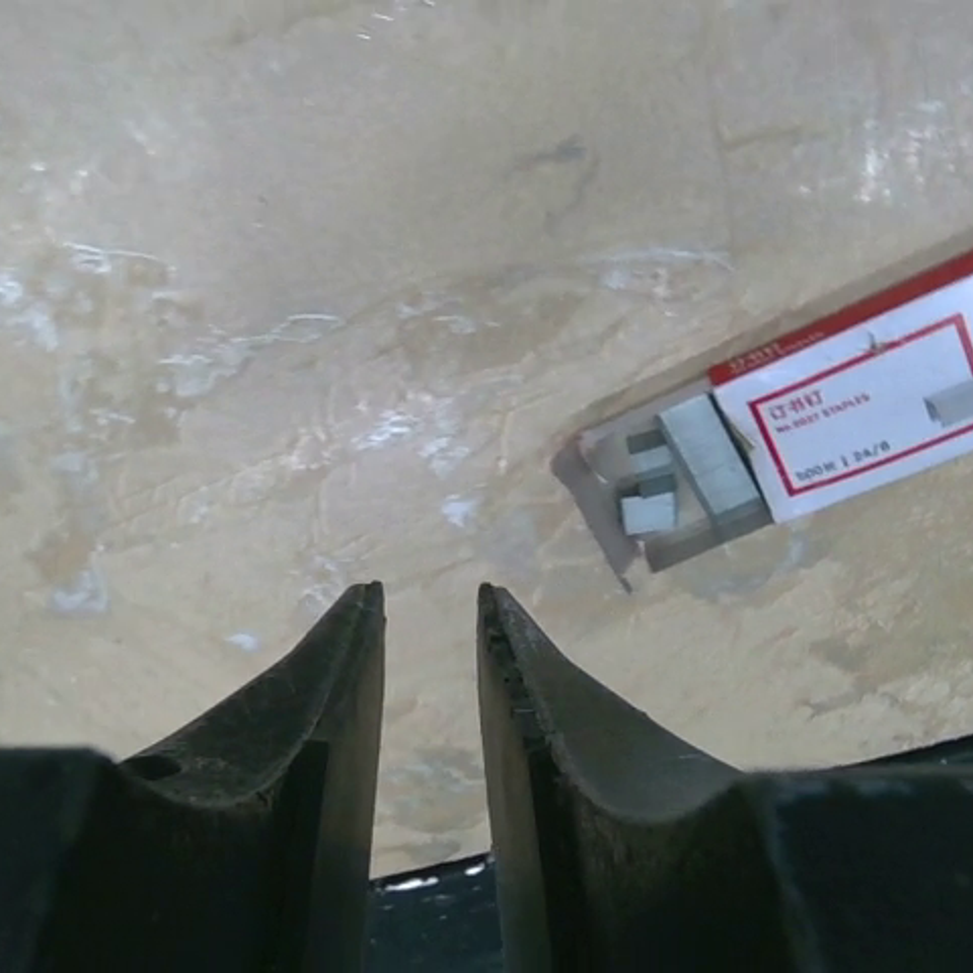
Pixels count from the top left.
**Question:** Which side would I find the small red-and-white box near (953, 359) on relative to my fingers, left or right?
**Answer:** Right

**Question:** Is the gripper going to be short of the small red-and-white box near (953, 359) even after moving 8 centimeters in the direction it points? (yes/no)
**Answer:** No

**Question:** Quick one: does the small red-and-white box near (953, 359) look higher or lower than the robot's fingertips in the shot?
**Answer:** Higher

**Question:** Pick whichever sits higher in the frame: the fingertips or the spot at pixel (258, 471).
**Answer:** The spot at pixel (258, 471)

